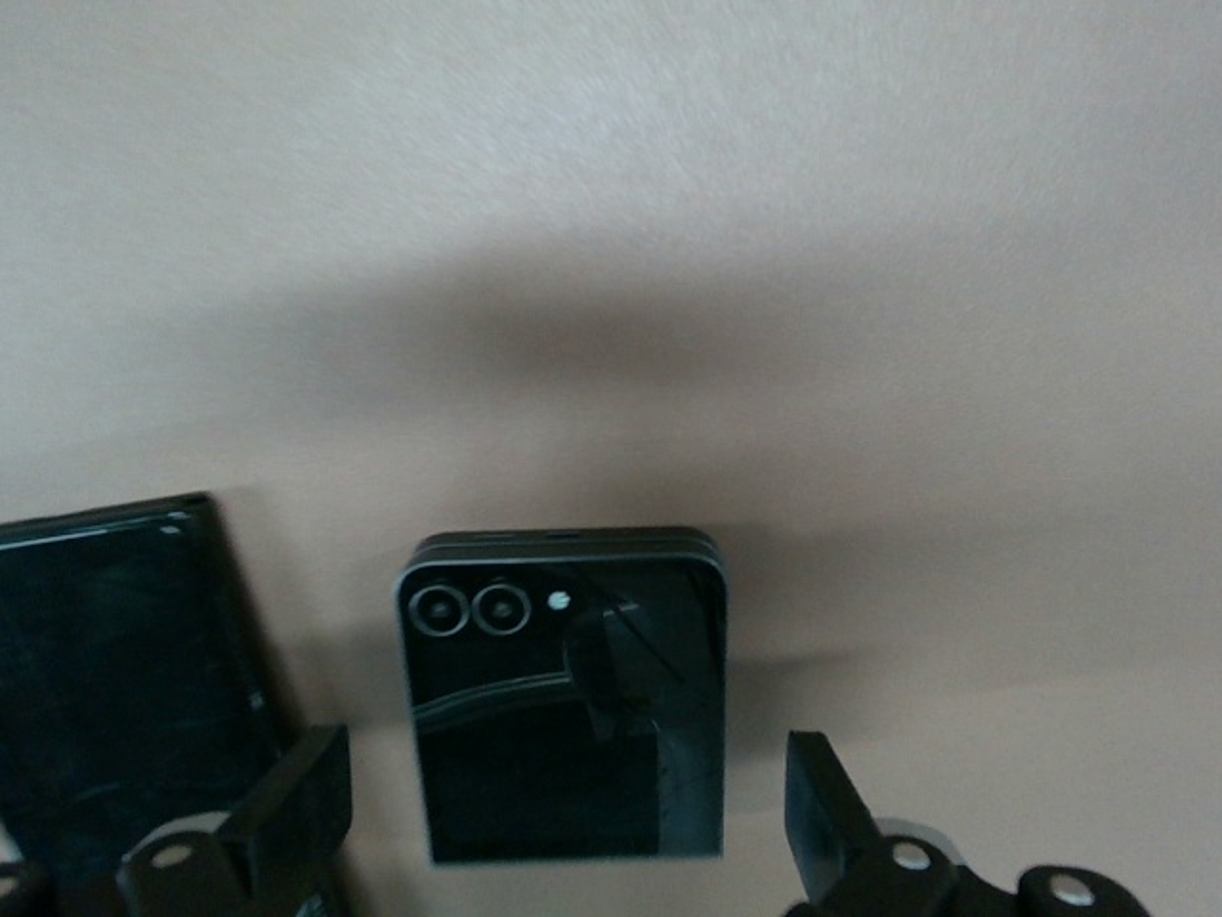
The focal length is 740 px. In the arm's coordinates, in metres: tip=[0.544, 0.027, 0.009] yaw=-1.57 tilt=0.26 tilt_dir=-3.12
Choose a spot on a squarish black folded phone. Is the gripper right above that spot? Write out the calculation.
Squarish black folded phone: pixel (564, 694)
Spot straight below the gripper: (571, 739)
Gap right in the image ~ -0.001 m
Gap up in the image ~ 0.012 m
Image right, in the arm's axes = (cos(yaw), sin(yaw)) = (cos(-1.57), sin(-1.57)) = (0.001, -1.000)
Image up, in the arm's axes = (-sin(yaw), cos(yaw)) = (1.000, 0.001)
Move = gap right * image right + gap up * image up = -0.001 * (0.001, -1.000) + 0.012 * (1.000, 0.001) = (0.012, 0.001) m
New position = tip + move = (0.544, 0.027) + (0.012, 0.001) = (0.556, 0.028) m
Length of the move = sqrt(0.012**2 + 0.001**2) = 0.012 m
Lined up (within 0.02 m)? 0.012 < 0.02, so yes
